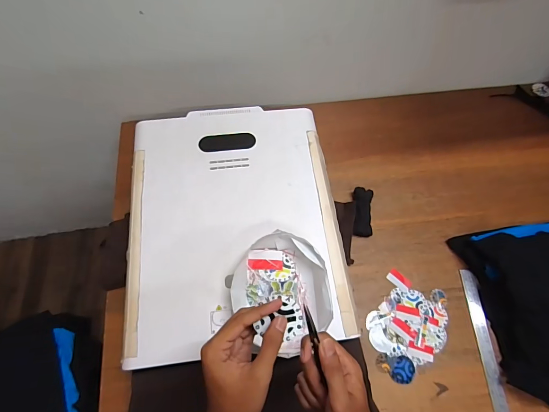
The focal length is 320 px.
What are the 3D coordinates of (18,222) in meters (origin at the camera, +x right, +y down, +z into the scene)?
(-1.339, 0.088, 1.682)

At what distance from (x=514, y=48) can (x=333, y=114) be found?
54.8cm

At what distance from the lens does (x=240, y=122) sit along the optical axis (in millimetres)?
728

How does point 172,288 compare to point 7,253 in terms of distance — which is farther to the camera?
point 7,253

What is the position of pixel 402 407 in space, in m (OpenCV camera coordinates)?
(0.260, 0.411, 0.654)

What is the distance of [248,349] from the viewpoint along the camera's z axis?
1.263 feet

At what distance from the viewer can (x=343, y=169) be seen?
0.89 meters

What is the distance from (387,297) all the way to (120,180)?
0.73 m

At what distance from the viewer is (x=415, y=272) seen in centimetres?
76.6

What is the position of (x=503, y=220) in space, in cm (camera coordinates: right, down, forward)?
(59.3, 3.7, 83.1)

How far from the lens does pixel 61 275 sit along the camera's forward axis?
154.9 cm

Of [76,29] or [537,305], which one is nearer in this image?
[537,305]

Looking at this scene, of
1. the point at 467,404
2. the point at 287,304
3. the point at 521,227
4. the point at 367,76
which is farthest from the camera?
the point at 367,76

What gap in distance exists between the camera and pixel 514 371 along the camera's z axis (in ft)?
2.22

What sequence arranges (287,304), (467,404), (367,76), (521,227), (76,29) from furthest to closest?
1. (76,29)
2. (367,76)
3. (521,227)
4. (467,404)
5. (287,304)

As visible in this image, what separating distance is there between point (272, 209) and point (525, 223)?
68.8 cm

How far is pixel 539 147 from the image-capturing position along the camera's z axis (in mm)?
907

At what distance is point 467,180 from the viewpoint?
0.85 m

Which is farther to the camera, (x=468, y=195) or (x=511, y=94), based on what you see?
(x=511, y=94)

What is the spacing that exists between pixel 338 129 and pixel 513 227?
524mm

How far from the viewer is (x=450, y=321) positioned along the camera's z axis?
0.72 metres

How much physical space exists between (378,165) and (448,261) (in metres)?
0.30

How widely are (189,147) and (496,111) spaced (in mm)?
922
